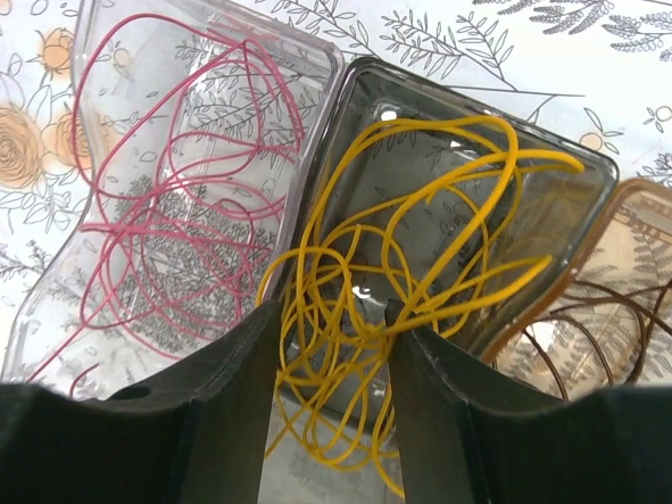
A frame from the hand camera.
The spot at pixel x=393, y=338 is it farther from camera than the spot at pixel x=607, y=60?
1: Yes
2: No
2
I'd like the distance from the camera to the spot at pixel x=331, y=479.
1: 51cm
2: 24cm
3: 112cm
2
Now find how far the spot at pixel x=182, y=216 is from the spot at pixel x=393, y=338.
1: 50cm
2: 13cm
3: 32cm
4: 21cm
2
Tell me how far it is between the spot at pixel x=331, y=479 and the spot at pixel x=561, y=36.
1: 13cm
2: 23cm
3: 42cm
2
